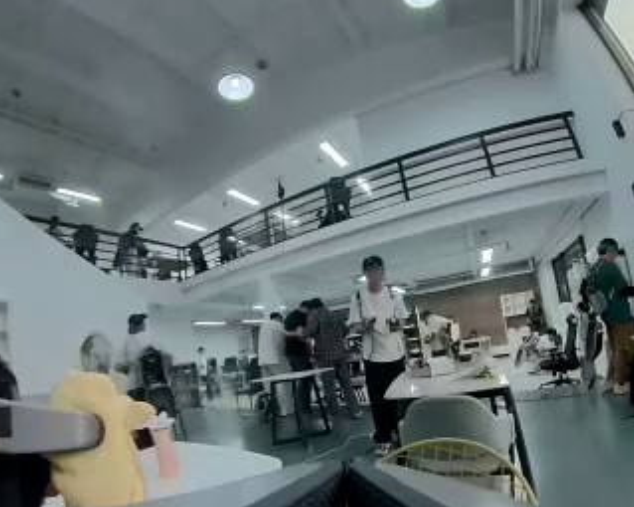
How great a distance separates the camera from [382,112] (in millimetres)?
5046

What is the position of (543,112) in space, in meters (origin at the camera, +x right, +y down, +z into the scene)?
(3.339, -2.293, 3.696)

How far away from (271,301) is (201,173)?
3.757 m

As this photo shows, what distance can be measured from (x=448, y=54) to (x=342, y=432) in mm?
5859

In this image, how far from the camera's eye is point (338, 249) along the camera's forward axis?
15.066 ft

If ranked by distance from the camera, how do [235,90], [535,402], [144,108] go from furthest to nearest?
[144,108] → [235,90] → [535,402]

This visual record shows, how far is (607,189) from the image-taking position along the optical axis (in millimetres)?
2941

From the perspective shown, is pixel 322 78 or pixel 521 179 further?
pixel 322 78

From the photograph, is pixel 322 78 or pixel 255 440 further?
pixel 322 78

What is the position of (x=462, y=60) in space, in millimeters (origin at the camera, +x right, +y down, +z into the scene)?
(2297, -3300, 4318)

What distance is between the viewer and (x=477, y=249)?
5.135 m

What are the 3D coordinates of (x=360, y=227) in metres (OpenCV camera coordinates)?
(0.639, -0.389, 4.397)

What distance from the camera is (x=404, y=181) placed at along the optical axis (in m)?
4.472

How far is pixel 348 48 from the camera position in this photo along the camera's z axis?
4569 millimetres

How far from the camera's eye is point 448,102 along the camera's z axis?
14.828 ft

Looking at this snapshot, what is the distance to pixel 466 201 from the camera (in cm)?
381.0

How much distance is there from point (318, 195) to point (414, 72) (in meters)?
2.706

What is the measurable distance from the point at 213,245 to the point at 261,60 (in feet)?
11.986

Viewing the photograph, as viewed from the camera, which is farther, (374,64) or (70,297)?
(374,64)

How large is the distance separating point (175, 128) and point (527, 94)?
6.390 m

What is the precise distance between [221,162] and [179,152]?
94.9cm

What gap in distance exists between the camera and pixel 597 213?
3405 mm

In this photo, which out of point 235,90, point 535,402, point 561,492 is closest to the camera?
point 561,492
